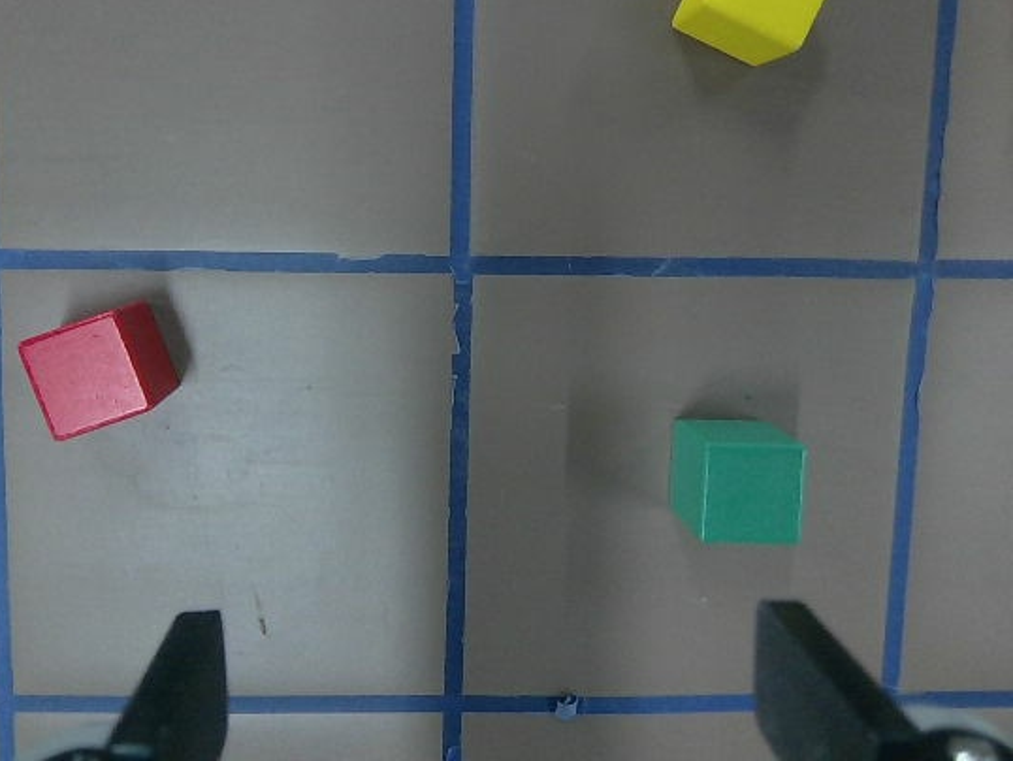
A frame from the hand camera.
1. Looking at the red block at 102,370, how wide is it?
I'd estimate 0.064 m.
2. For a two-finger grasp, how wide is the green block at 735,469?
It's about 0.064 m across.
